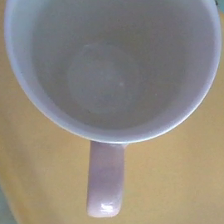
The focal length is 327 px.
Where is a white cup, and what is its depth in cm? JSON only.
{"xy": [113, 38], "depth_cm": 19.6}
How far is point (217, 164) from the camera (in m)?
0.24
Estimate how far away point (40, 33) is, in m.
0.14
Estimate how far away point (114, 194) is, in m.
0.14
